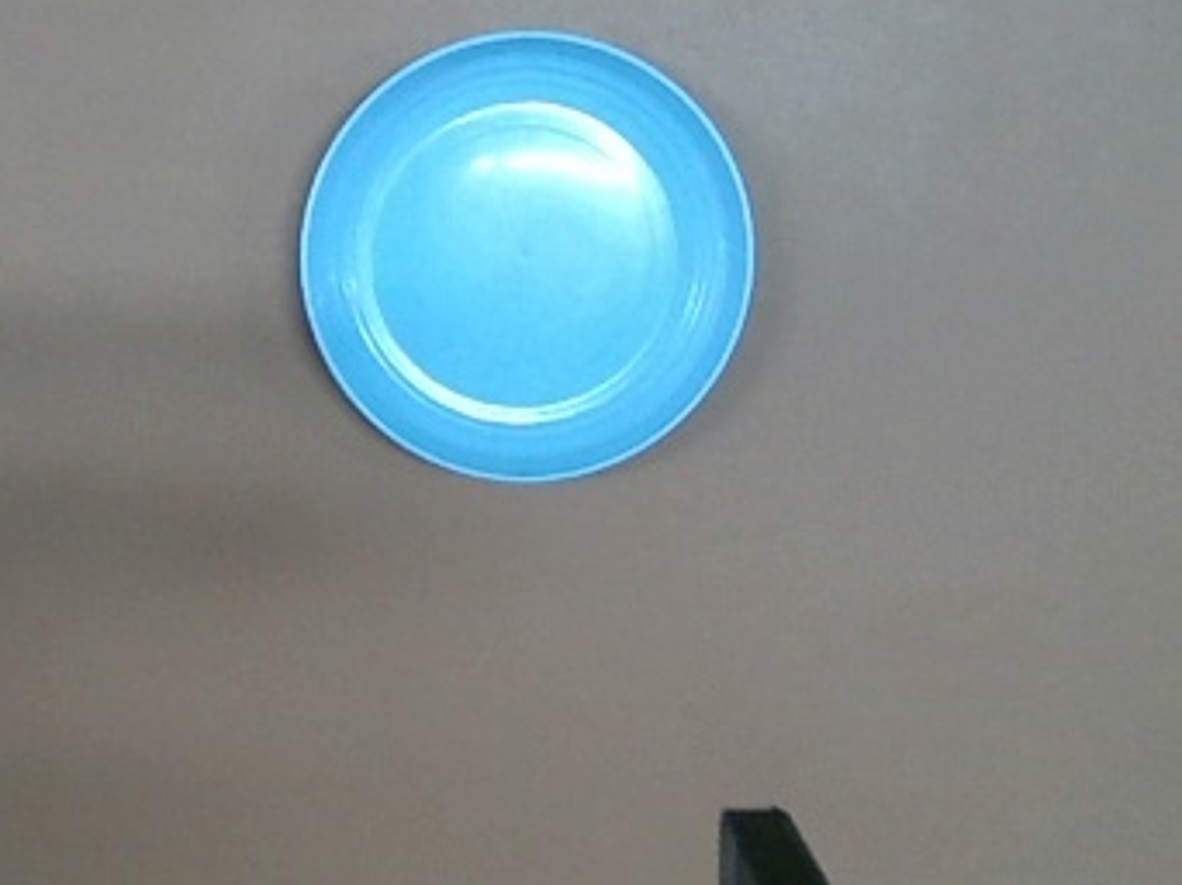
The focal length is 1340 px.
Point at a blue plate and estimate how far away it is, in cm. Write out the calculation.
Position in the image: (530, 250)
Edge pixels: (302, 255), (751, 255)
Size in the image = 751 - 302 = 449 px
Actual size ≈ 19.7 cm
Depth = focal length × actual size / size in the image = 1340 × 19.7 / 449 = 58.8 cm
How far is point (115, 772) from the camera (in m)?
0.65
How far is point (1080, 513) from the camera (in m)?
0.62
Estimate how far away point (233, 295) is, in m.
0.61
